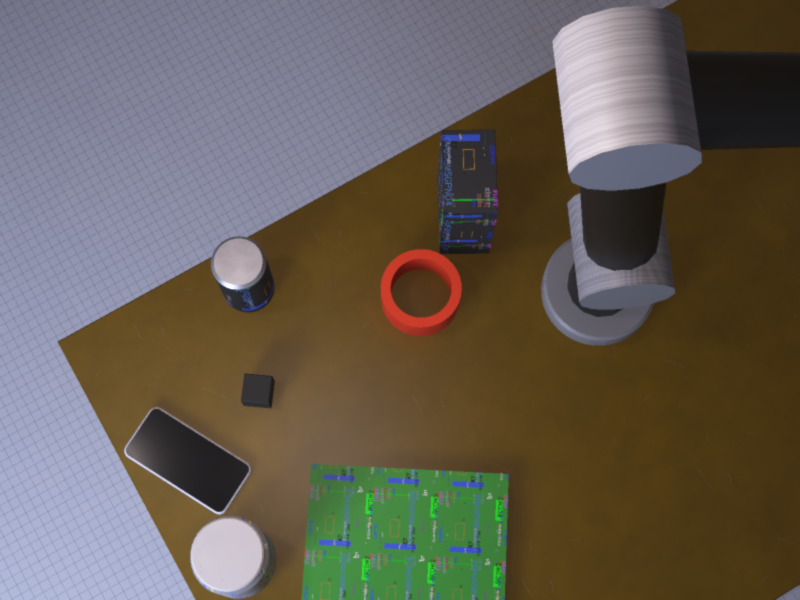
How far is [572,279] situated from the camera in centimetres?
163.8

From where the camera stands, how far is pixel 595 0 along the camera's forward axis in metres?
2.561

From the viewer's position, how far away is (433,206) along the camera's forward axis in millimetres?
1748

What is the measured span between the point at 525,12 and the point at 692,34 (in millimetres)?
784

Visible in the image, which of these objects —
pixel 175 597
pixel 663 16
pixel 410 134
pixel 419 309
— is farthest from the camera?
pixel 410 134

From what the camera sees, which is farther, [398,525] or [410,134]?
[410,134]

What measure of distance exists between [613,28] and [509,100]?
2.364 ft

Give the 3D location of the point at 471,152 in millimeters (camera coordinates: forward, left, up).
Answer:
(1586, -84, 174)

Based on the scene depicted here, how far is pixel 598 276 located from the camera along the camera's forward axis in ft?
4.857

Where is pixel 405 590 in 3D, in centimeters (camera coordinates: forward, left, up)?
(161.3, -0.7, -34.8)

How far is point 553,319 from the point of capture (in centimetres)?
169.0

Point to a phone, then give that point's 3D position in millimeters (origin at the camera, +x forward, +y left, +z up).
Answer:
[188,460], at (1657, 260, -197)

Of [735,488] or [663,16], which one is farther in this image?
[735,488]

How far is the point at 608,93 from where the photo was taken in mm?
1059

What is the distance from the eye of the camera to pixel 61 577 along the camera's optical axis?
229.0 centimetres

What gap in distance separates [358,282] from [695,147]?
724mm

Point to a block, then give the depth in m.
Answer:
(257,390), 1.652 m

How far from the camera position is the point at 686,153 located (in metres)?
1.070

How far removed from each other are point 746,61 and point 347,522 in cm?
77.3
